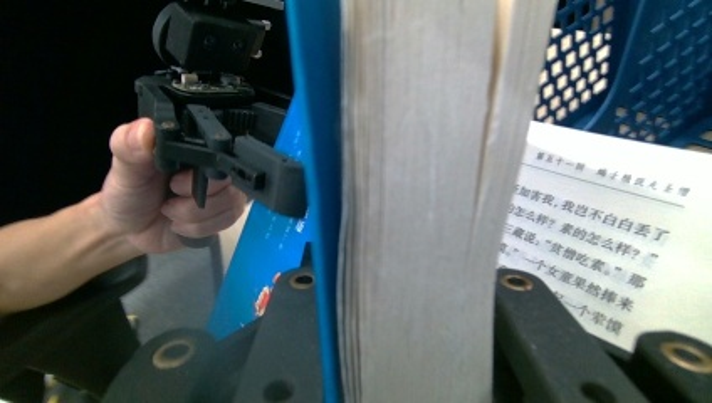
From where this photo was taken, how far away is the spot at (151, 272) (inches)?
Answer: 67.5 inches
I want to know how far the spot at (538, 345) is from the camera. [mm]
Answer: 62 millimetres
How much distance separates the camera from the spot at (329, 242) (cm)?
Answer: 6.1 centimetres
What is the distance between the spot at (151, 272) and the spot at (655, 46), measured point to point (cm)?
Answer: 192.5 centimetres
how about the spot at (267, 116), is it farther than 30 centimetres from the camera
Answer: no
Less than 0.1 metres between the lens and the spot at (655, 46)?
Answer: no
